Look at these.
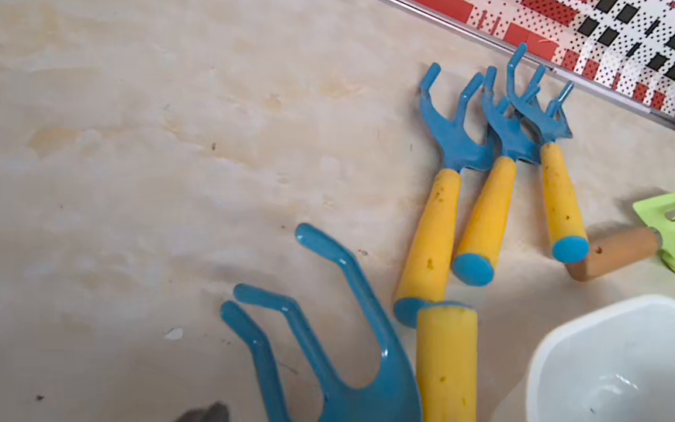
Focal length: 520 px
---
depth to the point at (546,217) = 353 millimetres.
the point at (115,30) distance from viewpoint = 339 millimetres.
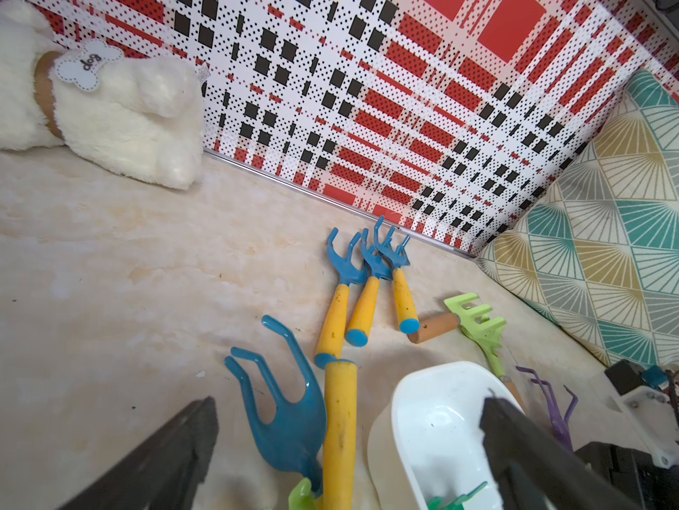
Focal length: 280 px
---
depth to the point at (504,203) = 625 millimetres.
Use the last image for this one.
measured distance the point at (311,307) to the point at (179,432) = 259 millimetres.
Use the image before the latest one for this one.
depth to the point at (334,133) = 352 millimetres.
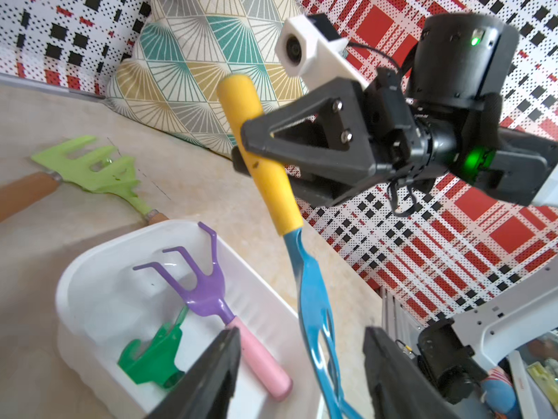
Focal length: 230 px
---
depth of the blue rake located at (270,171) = 143 millimetres.
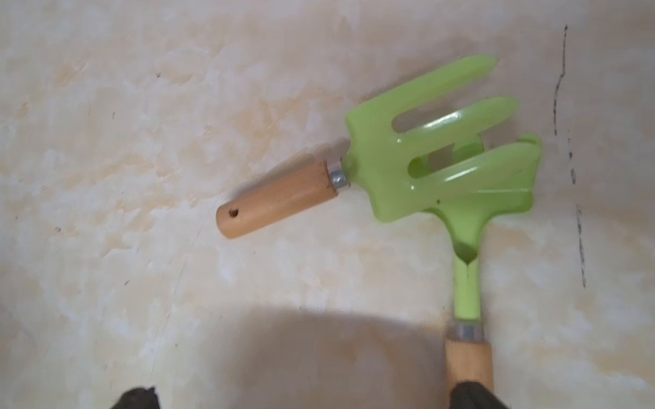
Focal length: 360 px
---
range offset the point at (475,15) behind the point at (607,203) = 32 millimetres.
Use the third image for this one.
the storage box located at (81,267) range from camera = 197 millimetres.
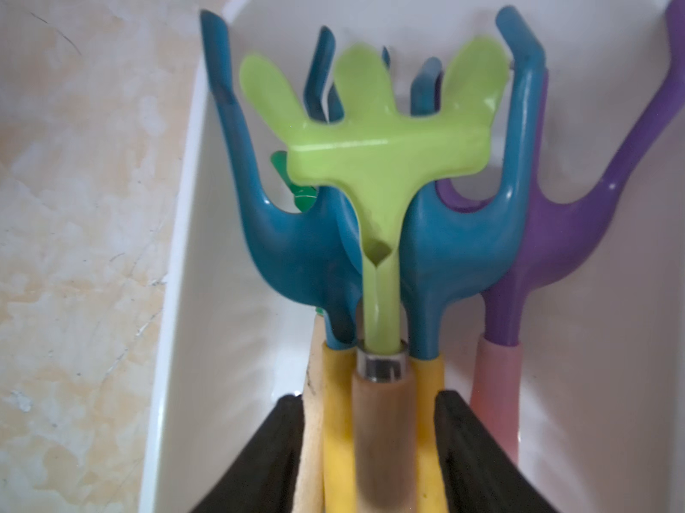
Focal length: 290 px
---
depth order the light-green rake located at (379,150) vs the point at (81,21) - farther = The point at (81,21).
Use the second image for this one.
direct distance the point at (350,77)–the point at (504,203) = 422 millimetres.
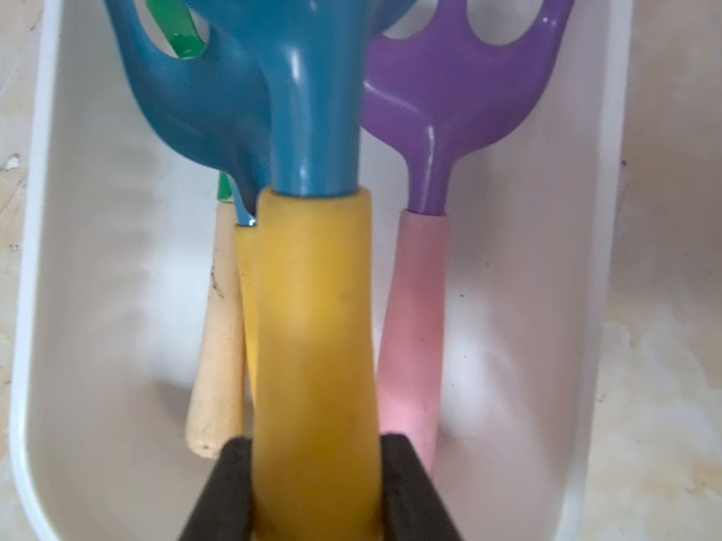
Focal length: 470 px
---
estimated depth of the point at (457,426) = 200 millimetres.
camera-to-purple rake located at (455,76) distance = 147 millimetres.
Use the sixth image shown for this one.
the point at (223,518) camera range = 69 millimetres.
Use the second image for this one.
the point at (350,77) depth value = 448 millimetres.
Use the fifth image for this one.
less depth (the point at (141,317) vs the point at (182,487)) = The point at (182,487).
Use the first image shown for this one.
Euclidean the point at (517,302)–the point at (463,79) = 202 millimetres.
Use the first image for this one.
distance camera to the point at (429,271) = 284 millimetres.
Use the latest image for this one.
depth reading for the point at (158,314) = 193 millimetres.
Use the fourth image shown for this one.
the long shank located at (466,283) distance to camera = 207 millimetres.
